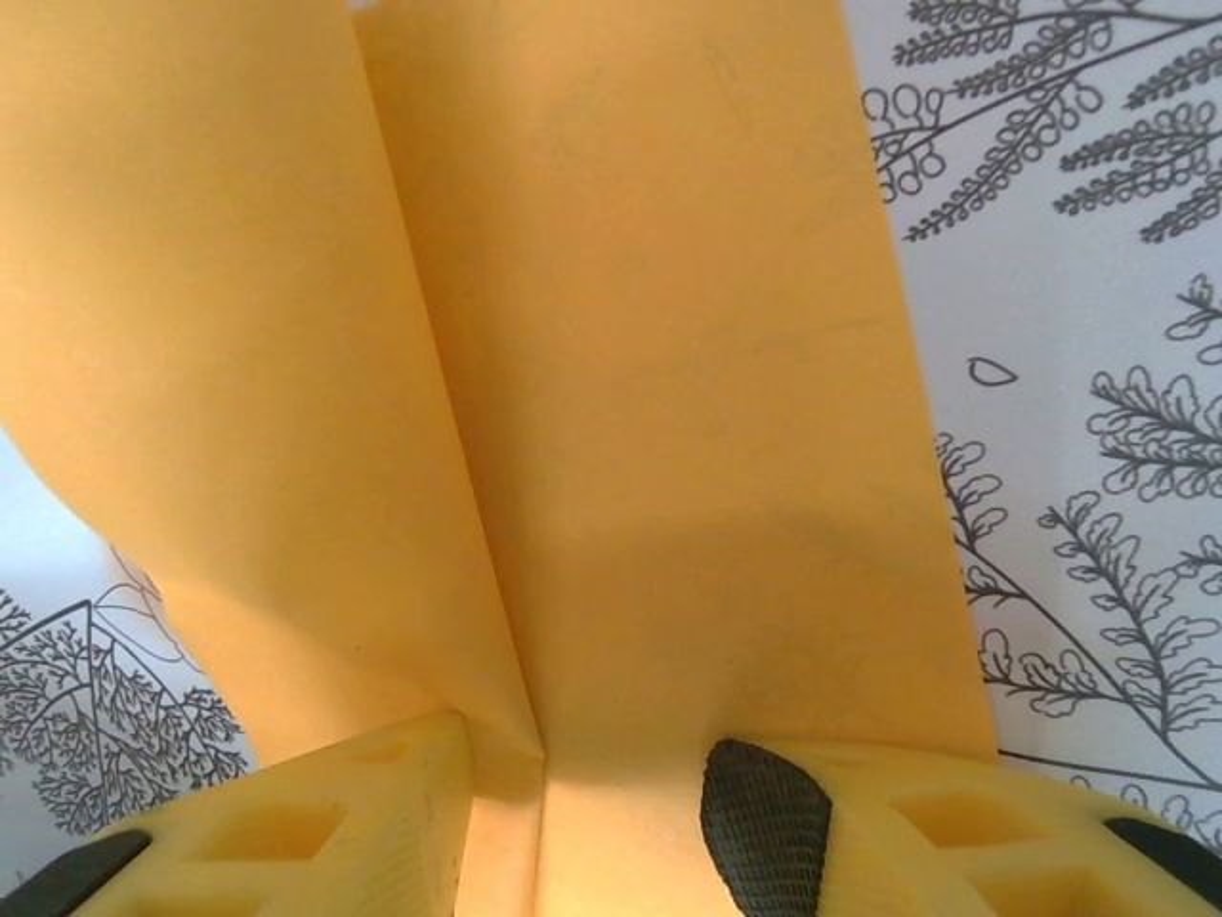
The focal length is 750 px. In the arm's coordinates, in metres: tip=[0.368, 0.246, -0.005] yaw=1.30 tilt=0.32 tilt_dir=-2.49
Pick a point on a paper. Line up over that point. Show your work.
Paper: pixel (1045, 132)
Where the gripper would land: (626, 742)
Gap right in the picture ~ 0.038 m
Gap up in the picture ~ 0.068 m
Picture right, in the arm's axes = (cos(yaw), sin(yaw)) = (cos(1.30), sin(1.30)) = (0.267, 0.964)
Picture up, in the arm's axes = (-sin(yaw), cos(yaw)) = (-0.964, 0.267)
Move = gap right * picture right + gap up * picture up = 0.038 * (0.267, 0.964) + 0.068 * (-0.964, 0.267) = (-0.055, 0.055) m
New position = tip + move = (0.368, 0.246) + (-0.055, 0.055) = (0.313, 0.301) m
Distance to move = sqrt((-0.055)**2 + 0.055**2) = 0.078 m
Lined up before the move (within 0.02 m)? 0.078 >= 0.02, so no
